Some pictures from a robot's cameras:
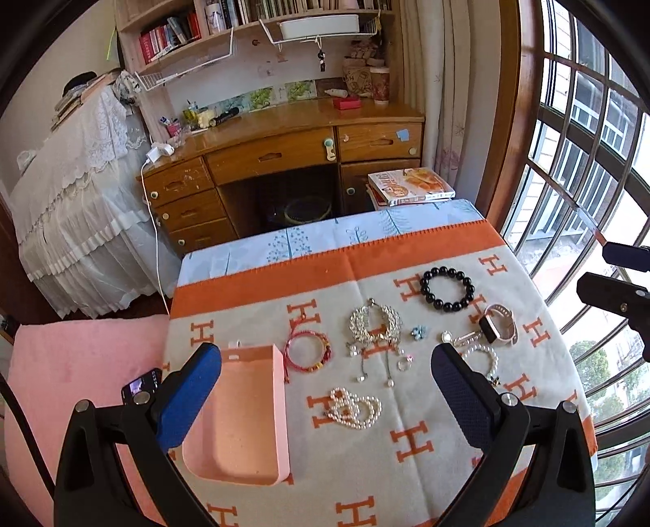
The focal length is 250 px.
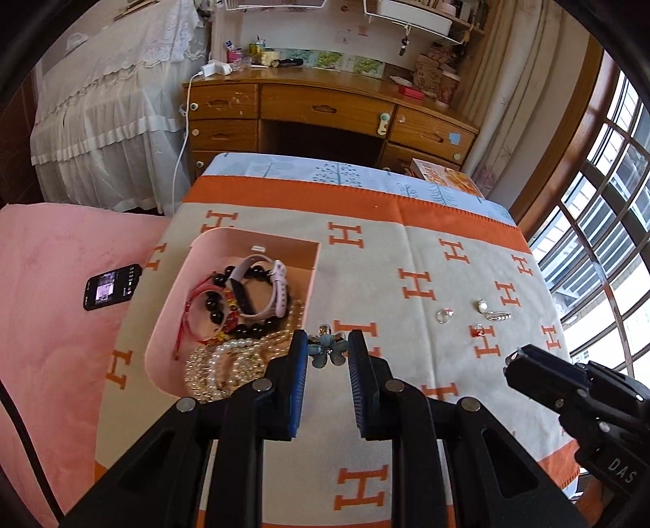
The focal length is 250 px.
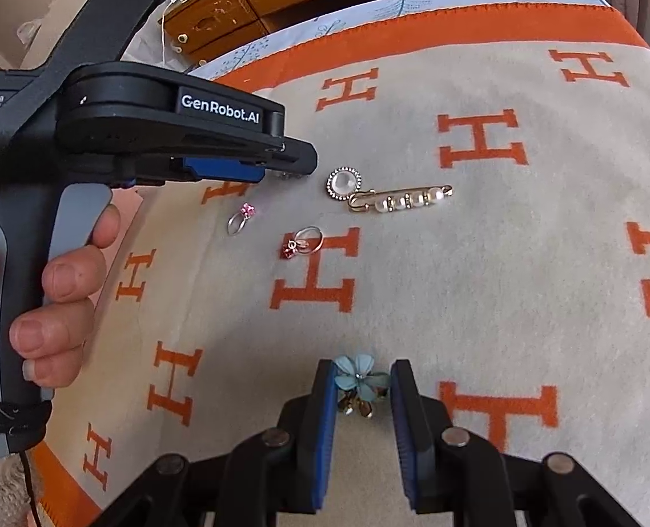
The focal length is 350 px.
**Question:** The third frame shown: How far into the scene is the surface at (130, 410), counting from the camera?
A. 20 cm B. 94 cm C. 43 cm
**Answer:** A

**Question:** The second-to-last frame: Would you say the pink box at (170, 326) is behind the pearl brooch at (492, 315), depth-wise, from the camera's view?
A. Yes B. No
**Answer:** B

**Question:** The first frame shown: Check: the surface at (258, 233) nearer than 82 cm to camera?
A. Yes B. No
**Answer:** B

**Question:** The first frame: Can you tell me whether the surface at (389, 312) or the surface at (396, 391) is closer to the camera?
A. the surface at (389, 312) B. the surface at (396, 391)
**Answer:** B

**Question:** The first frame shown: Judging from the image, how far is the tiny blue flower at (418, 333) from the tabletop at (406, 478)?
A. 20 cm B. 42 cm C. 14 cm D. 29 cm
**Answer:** A

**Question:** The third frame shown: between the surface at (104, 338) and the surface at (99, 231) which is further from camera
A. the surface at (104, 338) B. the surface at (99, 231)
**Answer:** A

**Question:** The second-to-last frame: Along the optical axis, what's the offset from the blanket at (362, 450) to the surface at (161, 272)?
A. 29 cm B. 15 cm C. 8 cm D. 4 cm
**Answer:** C

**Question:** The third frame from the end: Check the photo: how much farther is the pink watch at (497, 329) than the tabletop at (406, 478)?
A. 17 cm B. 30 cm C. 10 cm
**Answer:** C

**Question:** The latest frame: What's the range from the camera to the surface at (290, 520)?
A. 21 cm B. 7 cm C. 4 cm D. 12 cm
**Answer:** D

